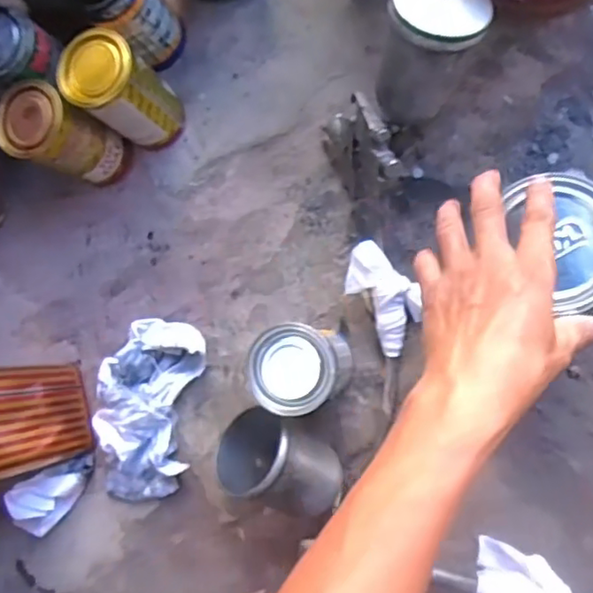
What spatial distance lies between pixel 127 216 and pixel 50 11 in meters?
0.240

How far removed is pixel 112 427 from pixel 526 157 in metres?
0.501

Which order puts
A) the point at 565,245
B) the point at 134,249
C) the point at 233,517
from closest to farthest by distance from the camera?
the point at 565,245 → the point at 233,517 → the point at 134,249

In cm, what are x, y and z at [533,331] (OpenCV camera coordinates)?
(13.8, 2.0, 35.0)

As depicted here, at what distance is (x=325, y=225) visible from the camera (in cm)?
63.2

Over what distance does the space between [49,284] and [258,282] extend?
27.7 centimetres

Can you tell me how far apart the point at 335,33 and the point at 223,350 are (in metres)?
0.363

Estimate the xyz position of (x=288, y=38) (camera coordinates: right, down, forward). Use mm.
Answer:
(-9, -285, 662)

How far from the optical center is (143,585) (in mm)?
638

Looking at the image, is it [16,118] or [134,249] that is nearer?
[16,118]

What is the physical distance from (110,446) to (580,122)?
1.869 feet

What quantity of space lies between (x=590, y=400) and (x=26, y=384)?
552 millimetres

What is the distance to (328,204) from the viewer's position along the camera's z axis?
0.632m

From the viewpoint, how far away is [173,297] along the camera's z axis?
67.1 cm

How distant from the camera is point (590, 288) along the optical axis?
446 millimetres

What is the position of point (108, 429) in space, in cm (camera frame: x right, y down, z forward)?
(-19.7, 13.9, 62.8)

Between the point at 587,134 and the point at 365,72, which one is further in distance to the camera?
the point at 365,72

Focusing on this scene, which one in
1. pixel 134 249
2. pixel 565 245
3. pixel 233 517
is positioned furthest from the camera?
pixel 134 249

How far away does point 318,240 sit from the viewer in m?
0.633

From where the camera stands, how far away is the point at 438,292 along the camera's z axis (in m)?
0.395

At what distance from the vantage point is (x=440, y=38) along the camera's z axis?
47.7cm

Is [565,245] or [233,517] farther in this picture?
[233,517]

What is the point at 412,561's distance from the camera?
0.307 m
